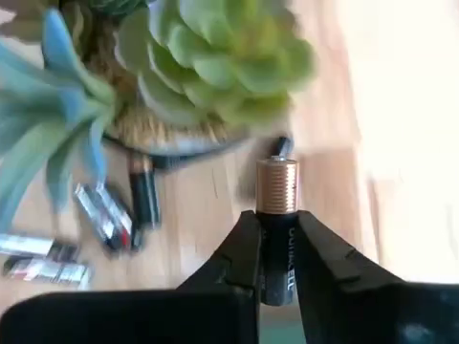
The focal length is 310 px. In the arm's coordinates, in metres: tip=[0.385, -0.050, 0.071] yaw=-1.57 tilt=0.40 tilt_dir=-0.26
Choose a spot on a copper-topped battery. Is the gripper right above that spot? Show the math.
Copper-topped battery: at (277, 222)
Where the gripper would land: (249, 207)
Offset right in the picture ≈ -0.002 m
Offset up in the picture ≈ 0.003 m
Picture right, in the arm's axes = (cos(yaw), sin(yaw)) = (cos(-1.57), sin(-1.57)) = (0.001, -1.000)
Picture up, in the arm's axes = (-sin(yaw), cos(yaw)) = (1.000, 0.001)
Move = offset right × picture right + offset up × picture up = -0.002 × (0.001, -1.000) + 0.003 × (1.000, 0.001) = (0.003, 0.002) m
Goal = tip + move = (0.385, -0.050) + (0.003, 0.002) = (0.388, -0.048) m
Length of the move = √(0.003² + 0.002²) = 0.004 m
Lined up (within 0.02 m)? 0.004 < 0.02, so yes
